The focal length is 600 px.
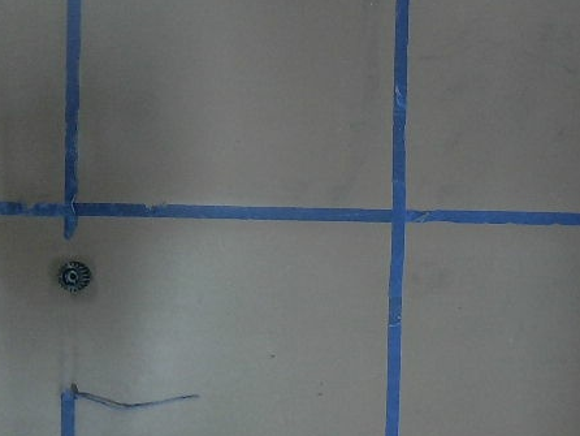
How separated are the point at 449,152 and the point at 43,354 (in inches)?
13.56

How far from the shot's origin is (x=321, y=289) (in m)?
0.460

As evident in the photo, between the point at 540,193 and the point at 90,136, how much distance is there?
1.131 ft

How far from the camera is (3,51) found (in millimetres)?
472

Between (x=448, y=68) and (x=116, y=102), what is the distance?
0.251 meters

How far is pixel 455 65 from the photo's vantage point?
45.7 cm

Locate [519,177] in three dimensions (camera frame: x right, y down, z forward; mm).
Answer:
(177, -32, 454)

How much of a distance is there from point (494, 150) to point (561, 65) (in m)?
0.083

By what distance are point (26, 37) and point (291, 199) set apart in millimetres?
229

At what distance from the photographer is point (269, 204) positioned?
462mm

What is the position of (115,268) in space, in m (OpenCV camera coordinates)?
(-0.131, 0.039, 0.467)

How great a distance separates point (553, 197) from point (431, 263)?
0.109m

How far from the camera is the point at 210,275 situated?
1.521 feet

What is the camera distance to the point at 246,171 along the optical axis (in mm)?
463

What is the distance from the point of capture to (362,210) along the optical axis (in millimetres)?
459

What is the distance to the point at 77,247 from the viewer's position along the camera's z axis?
0.468 meters

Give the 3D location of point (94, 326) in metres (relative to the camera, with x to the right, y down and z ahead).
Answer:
(-0.147, 0.082, 0.467)

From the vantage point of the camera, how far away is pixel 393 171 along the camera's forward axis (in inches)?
18.05
